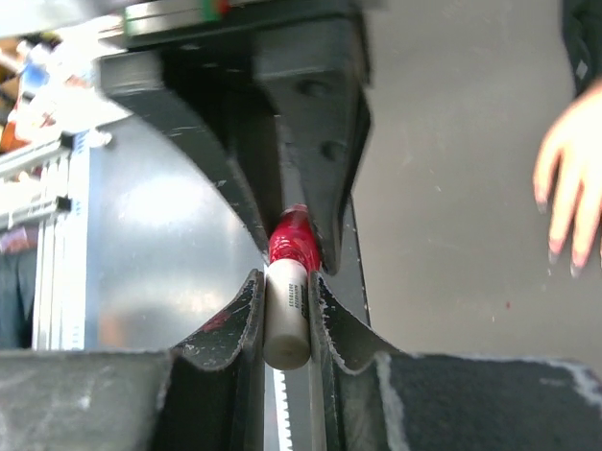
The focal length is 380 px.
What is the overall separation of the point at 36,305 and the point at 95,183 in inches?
9.67

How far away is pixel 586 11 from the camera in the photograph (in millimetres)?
385

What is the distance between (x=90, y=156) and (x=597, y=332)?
0.773m

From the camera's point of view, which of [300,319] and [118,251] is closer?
[300,319]

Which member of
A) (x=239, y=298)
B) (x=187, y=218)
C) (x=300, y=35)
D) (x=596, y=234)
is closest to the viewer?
(x=300, y=35)

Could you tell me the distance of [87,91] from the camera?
663 mm

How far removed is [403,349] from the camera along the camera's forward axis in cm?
42.3

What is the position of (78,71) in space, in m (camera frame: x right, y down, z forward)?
(-0.384, -0.266, 0.643)

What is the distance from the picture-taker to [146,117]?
112 millimetres

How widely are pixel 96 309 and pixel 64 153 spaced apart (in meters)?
0.307

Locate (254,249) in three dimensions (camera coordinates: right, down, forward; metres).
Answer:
(-0.063, 0.033, 0.511)

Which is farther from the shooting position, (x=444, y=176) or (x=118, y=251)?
(x=118, y=251)

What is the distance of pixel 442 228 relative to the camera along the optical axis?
0.428 m

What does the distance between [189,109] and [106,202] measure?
0.612 m

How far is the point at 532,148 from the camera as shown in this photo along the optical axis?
0.406 m

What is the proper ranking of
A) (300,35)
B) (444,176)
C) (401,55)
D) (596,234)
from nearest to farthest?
(300,35) < (596,234) < (444,176) < (401,55)

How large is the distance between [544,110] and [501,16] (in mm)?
131

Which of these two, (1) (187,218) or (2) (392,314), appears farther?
(1) (187,218)

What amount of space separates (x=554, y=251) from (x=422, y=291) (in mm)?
136

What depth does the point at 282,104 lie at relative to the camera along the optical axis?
102 mm

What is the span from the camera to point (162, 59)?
0.098m

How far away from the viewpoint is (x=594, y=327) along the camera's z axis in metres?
0.357

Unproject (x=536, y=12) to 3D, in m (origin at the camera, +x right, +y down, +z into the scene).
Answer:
(0.270, -0.244, 0.428)
